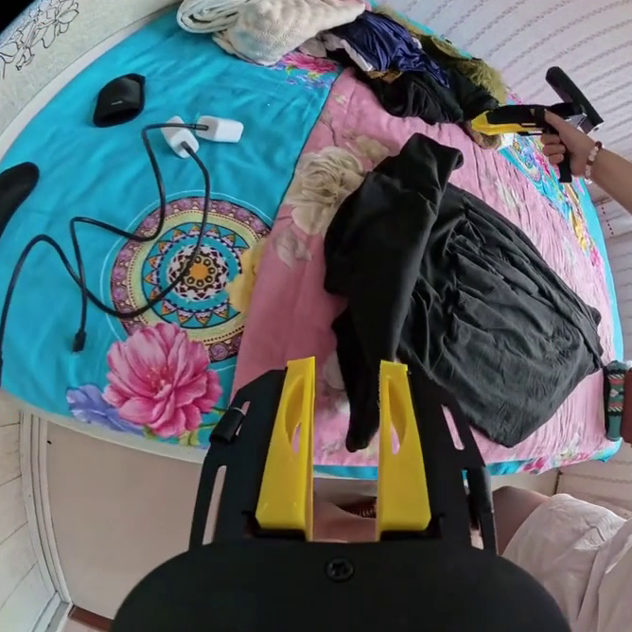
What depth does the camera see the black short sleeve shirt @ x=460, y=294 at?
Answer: 42.0 cm
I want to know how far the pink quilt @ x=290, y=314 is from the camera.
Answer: 34.3 cm
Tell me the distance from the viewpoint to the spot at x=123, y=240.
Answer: 30.7 cm
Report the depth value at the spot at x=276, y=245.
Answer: 35.6 cm
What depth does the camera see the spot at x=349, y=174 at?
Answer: 45.7 cm
